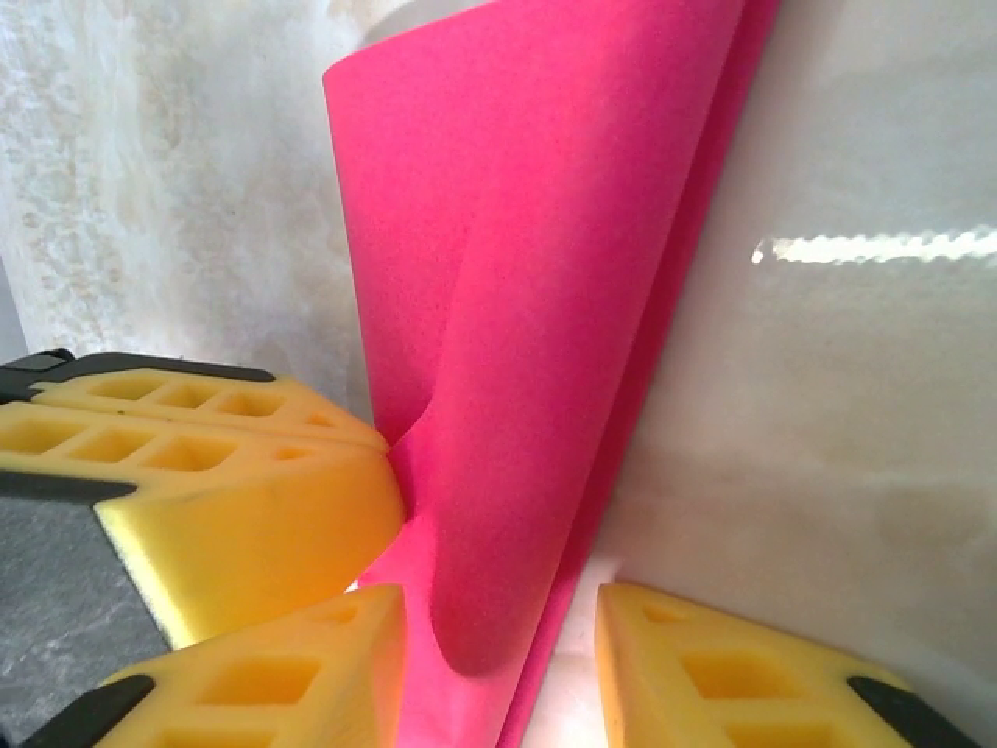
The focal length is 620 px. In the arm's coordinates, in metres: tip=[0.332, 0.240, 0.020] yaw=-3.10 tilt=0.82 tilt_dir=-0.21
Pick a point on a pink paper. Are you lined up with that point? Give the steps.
Pink paper: at (531, 147)
Where the gripper would land, going straight down: (524, 599)
Offset right in the picture ≈ 0.004 m
Offset up in the picture ≈ 0.066 m
Picture right, in the arm's axes = (cos(yaw), sin(yaw)) = (cos(-3.10), sin(-3.10)) = (-0.999, -0.042)
Picture up, in the arm's axes = (-sin(yaw), cos(yaw)) = (0.042, -0.999)
Move = offset right · picture right + offset up · picture up = 0.004 · (-0.999, -0.042) + 0.066 · (0.042, -0.999) = (-0.001, -0.066) m
Goal = tip + move = (0.332, 0.240) + (-0.001, -0.066) = (0.331, 0.174) m
Length of the move = √((-0.001)² + (-0.066)²) = 0.066 m
Lined up (within 0.02 m)? 0.066 ≥ 0.02, so no
